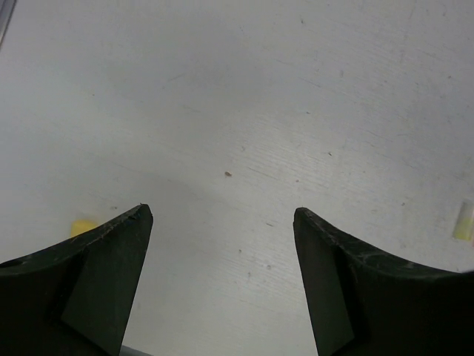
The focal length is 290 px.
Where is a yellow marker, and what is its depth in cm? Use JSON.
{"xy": [79, 226], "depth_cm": 28.6}
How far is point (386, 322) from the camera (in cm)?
6.2
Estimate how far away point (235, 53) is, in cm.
28.6
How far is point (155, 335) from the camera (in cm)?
30.3
